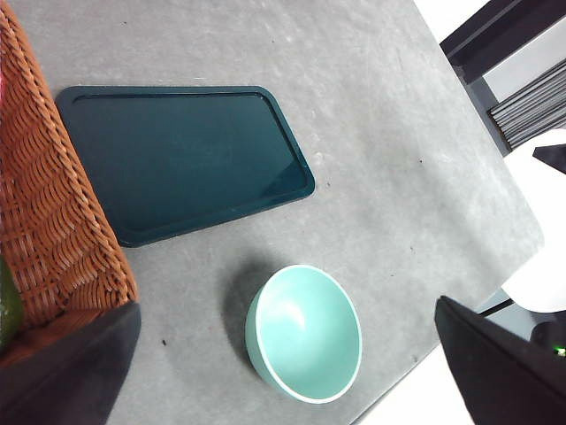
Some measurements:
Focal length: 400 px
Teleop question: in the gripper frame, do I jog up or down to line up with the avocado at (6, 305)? down
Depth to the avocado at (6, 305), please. approx. 25.5 centimeters
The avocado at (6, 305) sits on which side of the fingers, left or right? left
